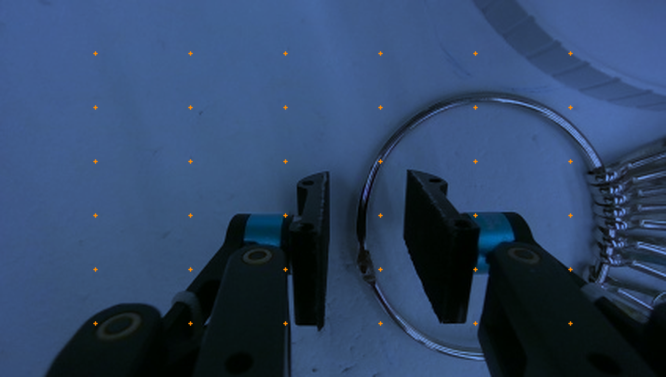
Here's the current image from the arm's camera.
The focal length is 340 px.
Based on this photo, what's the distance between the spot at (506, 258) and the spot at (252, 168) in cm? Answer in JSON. {"result_cm": 7.9}
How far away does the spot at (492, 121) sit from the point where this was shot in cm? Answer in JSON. {"result_cm": 11.2}
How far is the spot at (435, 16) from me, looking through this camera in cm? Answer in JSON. {"result_cm": 10.7}
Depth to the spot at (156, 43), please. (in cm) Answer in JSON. {"result_cm": 10.7}
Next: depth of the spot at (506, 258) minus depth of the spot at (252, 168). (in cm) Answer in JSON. {"result_cm": -5.0}
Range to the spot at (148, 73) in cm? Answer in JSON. {"result_cm": 10.8}
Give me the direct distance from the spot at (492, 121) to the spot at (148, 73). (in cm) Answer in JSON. {"result_cm": 11.2}
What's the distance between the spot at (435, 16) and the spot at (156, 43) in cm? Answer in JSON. {"result_cm": 8.8}
